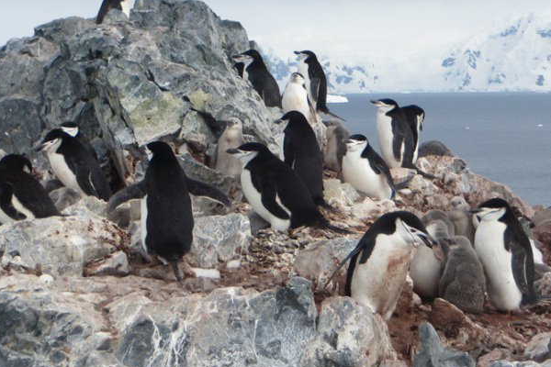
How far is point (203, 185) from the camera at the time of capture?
7661 mm

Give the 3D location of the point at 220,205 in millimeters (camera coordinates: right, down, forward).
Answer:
(-578, 238, 7873)

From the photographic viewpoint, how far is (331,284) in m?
5.98

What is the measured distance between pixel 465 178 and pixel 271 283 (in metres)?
5.58

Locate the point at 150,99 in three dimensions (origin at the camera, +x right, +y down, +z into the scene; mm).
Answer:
(-1593, -1068, 9463)

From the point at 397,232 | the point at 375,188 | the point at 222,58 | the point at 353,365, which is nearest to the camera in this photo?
the point at 353,365

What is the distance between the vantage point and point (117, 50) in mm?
10029

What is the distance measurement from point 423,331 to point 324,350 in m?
0.89

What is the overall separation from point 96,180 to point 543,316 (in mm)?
5191

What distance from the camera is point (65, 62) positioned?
1052 cm

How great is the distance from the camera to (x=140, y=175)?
8.95 m

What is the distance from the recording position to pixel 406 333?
566cm

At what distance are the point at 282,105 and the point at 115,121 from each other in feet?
10.4

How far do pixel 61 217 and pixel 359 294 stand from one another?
2735 mm

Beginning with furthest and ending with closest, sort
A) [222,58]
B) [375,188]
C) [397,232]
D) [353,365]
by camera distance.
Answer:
1. [222,58]
2. [375,188]
3. [397,232]
4. [353,365]

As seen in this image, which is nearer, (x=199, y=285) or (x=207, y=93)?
(x=199, y=285)

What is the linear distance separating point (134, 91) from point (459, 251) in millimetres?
4986

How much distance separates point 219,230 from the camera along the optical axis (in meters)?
6.65

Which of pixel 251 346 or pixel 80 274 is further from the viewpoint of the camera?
pixel 80 274

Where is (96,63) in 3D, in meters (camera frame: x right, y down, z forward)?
(-2.46, -1.65, 10.23)

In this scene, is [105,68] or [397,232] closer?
[397,232]

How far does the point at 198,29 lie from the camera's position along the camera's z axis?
12.3m

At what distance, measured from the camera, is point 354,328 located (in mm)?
5093
